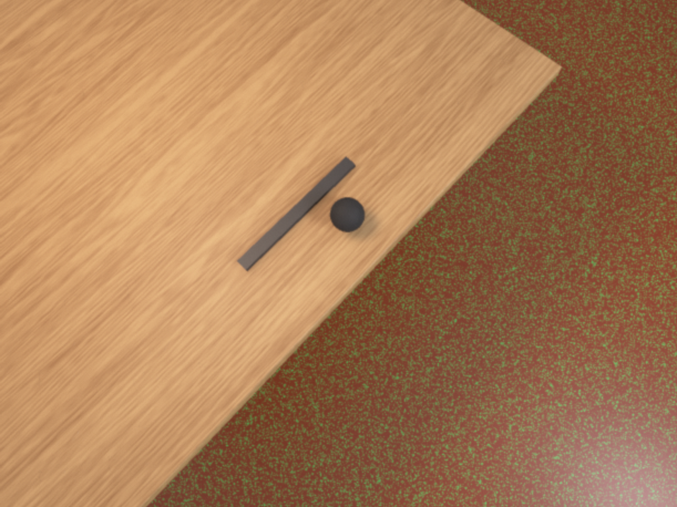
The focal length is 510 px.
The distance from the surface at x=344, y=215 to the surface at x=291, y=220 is 11.7cm.
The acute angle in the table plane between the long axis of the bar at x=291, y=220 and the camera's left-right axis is 45°.
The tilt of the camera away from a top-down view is 19°.
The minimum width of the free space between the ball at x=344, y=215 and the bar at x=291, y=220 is 4.1cm.
